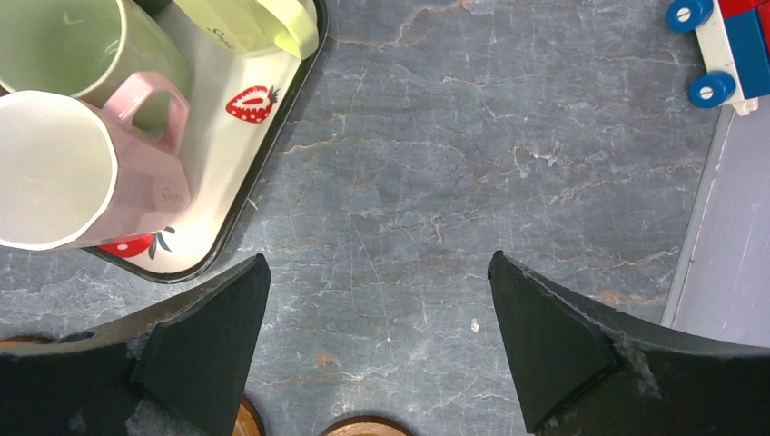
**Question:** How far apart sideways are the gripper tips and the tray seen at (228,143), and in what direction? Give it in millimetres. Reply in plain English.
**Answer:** The side-to-side move that centers the gripper on the tray seen at (228,143) is 123 millimetres to the left.

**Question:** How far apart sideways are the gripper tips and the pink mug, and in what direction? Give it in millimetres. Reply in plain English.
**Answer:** The side-to-side move that centers the gripper on the pink mug is 202 millimetres to the left.

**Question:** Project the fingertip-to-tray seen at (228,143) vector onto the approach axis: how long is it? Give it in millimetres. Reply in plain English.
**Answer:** In the pointing direction, the distance still to close between the jaws and the tray seen at (228,143) is 164 millimetres.

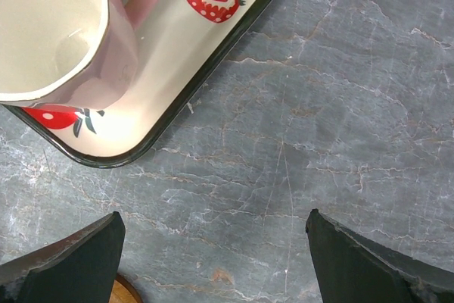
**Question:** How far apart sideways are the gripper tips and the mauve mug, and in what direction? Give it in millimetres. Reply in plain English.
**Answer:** The side-to-side move that centers the gripper on the mauve mug is 112 millimetres to the left.

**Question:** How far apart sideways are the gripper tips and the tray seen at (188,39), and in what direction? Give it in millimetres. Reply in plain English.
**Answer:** The side-to-side move that centers the gripper on the tray is 21 millimetres to the left.

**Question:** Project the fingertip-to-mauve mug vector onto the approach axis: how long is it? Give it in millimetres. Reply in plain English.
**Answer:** In the pointing direction, the distance still to close between the jaws and the mauve mug is 109 millimetres.

